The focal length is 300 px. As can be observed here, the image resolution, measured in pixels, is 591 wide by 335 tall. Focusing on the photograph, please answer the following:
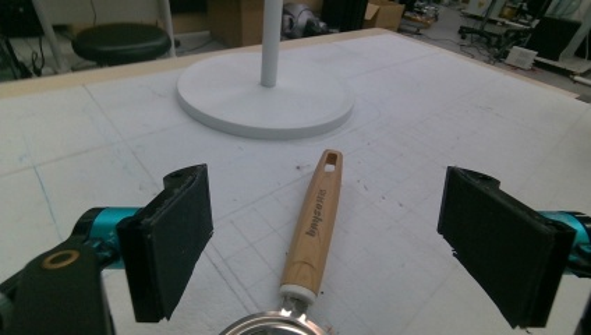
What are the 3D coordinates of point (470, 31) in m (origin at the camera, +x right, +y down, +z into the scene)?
(1.914, -1.491, 3.289)

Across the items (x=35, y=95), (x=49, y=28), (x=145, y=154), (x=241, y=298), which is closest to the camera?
(x=241, y=298)

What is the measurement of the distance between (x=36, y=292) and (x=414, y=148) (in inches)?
12.21

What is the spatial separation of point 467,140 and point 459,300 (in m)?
0.21

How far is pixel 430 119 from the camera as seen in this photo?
365mm

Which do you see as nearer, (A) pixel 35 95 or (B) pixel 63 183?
(B) pixel 63 183

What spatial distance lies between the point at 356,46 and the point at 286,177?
0.41 metres

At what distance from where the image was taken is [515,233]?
0.228ft

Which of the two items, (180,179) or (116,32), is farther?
(116,32)

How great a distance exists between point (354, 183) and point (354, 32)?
50.0 cm

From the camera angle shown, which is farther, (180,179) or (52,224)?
(52,224)

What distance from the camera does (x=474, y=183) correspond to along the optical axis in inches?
3.35

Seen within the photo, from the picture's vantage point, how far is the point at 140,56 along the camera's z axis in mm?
1030

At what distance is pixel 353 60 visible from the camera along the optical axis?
50.0 cm

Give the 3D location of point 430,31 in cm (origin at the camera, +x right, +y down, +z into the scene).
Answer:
(151.0, -153.0, 338.1)

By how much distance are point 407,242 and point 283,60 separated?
31.7cm

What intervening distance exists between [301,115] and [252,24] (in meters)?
2.07

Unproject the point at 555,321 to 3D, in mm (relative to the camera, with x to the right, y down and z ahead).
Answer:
(154, 91, 178)

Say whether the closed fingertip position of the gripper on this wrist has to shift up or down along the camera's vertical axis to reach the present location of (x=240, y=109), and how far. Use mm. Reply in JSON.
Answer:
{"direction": "up", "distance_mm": 67}

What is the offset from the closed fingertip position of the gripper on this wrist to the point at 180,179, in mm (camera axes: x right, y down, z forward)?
(-42, -4, -28)

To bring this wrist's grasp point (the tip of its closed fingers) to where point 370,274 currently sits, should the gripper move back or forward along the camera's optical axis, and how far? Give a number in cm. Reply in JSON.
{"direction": "forward", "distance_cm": 7.7}

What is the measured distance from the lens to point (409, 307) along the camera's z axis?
0.18 meters

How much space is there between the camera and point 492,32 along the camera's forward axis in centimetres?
324.8

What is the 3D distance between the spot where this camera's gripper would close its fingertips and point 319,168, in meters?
0.12

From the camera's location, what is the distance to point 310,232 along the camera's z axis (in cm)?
18.5

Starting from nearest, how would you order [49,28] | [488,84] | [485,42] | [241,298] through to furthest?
[241,298] → [488,84] → [49,28] → [485,42]

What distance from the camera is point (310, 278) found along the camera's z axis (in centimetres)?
16.5
